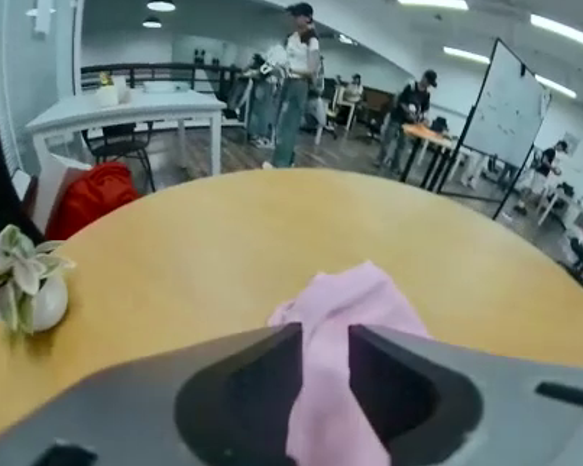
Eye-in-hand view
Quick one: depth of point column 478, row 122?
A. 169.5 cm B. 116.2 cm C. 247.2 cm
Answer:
B. 116.2 cm
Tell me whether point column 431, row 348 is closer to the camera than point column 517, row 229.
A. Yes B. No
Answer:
A. Yes
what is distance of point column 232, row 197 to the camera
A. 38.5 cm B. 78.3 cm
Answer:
A. 38.5 cm
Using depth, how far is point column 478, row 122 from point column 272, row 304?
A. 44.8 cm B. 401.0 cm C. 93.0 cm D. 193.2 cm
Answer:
D. 193.2 cm
